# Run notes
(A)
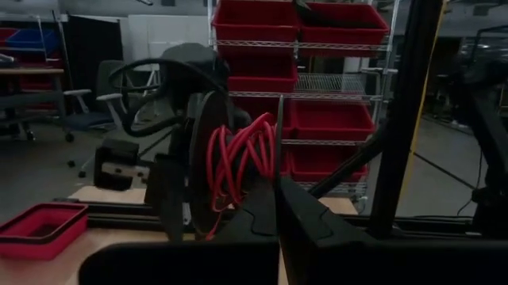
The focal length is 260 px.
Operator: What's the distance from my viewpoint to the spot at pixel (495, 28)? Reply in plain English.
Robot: Close to 3.78 metres.
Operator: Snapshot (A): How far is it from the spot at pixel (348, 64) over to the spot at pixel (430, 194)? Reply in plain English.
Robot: My estimate is 1.45 metres.
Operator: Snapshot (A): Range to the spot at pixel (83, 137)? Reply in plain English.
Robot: Close to 3.78 metres.
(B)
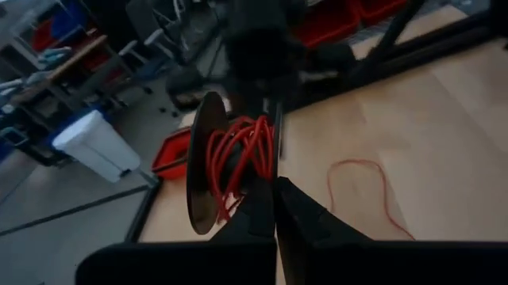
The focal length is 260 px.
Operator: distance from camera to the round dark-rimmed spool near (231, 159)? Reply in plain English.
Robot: It's roughly 0.12 metres from the lens.
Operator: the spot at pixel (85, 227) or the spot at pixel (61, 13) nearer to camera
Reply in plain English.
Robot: Looks like the spot at pixel (85, 227).
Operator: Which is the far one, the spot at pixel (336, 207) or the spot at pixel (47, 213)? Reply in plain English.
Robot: It would be the spot at pixel (47, 213).
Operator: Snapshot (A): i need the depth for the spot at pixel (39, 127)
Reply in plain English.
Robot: About 4.07 metres.
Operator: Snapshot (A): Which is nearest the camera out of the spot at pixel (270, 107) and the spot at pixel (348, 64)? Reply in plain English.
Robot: The spot at pixel (270, 107) is closer to the camera.
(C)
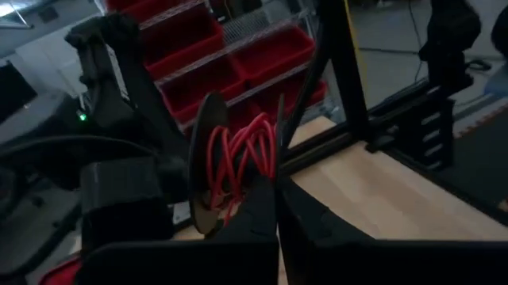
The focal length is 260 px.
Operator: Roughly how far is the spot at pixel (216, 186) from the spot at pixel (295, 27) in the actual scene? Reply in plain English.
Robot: I'd say 1.97 metres.
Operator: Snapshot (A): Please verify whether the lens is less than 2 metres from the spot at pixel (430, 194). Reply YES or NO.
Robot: NO.
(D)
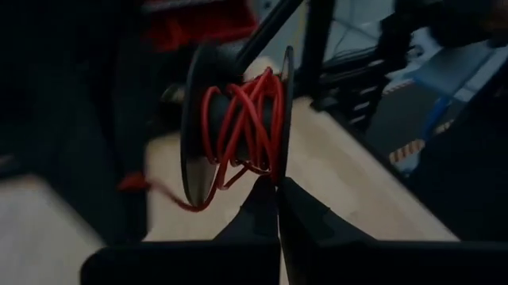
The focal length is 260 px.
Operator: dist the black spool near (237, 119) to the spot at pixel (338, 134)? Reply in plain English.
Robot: ~0.37 metres
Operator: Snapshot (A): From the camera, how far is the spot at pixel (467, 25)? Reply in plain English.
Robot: It's about 3.92 metres away.
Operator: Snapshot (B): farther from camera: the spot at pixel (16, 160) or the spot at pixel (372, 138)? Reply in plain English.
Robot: That would be the spot at pixel (16, 160).
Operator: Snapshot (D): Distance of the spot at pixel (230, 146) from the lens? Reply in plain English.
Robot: Approximately 0.11 metres.
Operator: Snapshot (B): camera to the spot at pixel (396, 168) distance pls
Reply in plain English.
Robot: 0.36 metres from the camera.
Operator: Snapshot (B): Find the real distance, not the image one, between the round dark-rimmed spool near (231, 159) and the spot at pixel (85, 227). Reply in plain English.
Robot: Looks like 2.63 metres.
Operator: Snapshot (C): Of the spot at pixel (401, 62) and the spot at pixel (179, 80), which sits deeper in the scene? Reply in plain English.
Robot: The spot at pixel (401, 62) is deeper.
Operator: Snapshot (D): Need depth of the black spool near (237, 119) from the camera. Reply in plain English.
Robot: It's roughly 0.11 metres from the lens.
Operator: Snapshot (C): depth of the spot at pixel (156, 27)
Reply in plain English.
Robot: It's roughly 1.53 metres from the lens.
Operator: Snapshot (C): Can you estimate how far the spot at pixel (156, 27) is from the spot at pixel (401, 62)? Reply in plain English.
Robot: 2.45 metres
